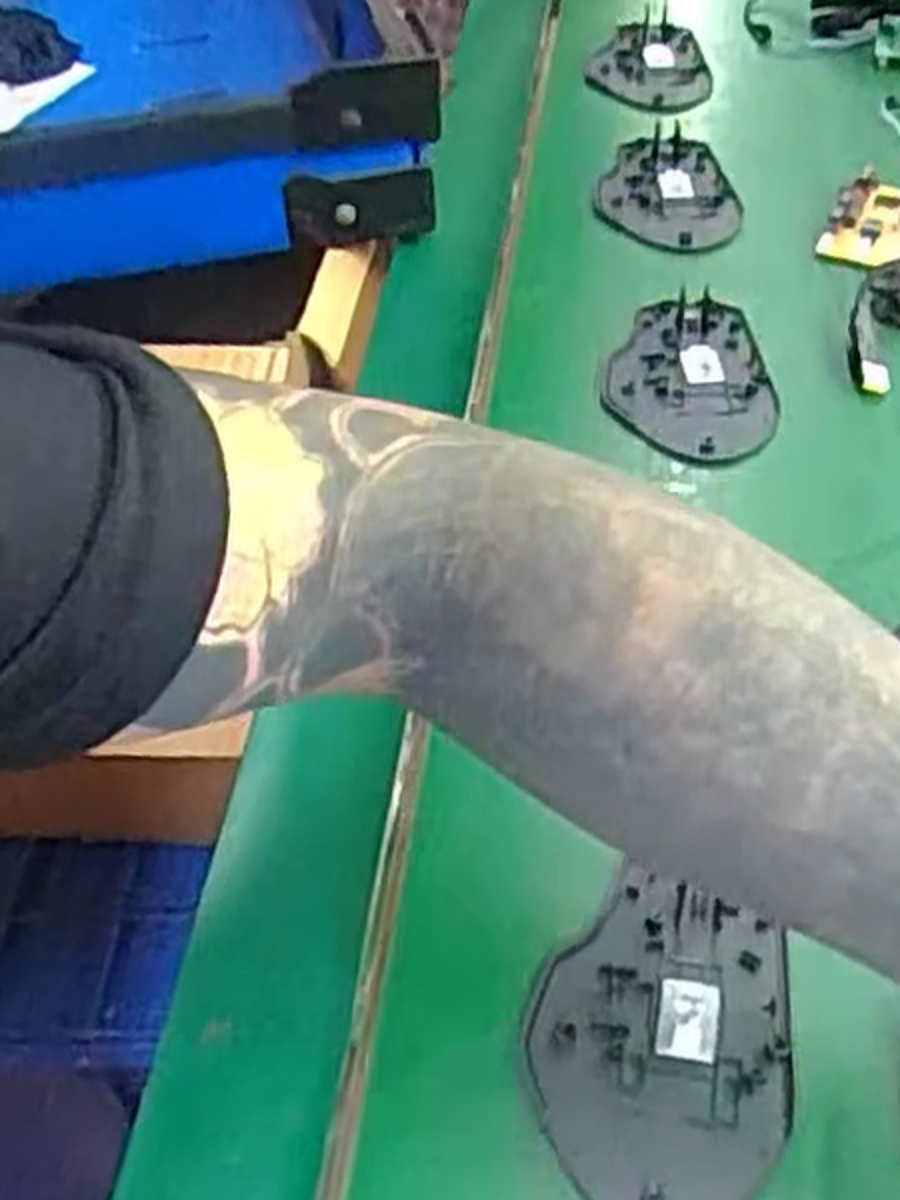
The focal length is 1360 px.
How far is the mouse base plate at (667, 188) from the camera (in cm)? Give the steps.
Endpoints: (592, 201), (741, 202)
True span ≈ 8.0 cm
Span in pixels = √((741 - 592)² + (202 - 201)²) = 149 px
Distance = focal length × true span / span in pixels = 1360 × 8.0 / 149 = 73.0 cm
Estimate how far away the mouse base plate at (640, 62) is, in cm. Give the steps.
Endpoints: (583, 72), (712, 72)
True span ≈ 8.0 cm
Span in pixels = 712 - 583 = 129 px
Distance = focal length × true span / span in pixels = 1360 × 8.0 / 129 = 84.3 cm
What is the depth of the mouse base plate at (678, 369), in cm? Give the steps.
Endpoints: (599, 394), (778, 394)
True span ≈ 8.0 cm
Span in pixels = 778 - 599 = 179 px
Distance = focal length × true span / span in pixels = 1360 × 8.0 / 179 = 60.8 cm
